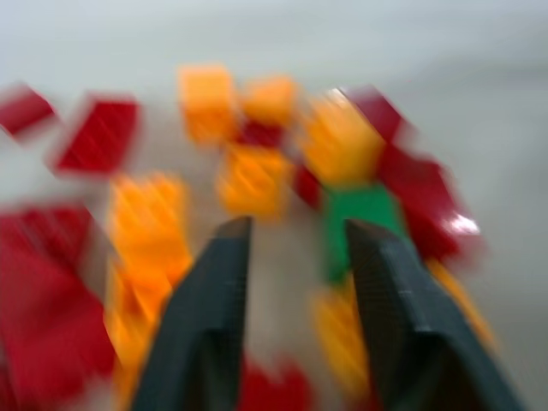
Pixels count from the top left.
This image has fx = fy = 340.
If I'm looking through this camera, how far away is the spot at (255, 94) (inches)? 7.9 in
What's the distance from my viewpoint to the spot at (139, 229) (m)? 0.136 m
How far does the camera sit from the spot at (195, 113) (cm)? 20.3 cm
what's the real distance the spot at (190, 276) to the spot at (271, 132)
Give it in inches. 5.8 in
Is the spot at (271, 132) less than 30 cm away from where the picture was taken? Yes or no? yes
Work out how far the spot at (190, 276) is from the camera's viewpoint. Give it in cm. 6.8 cm
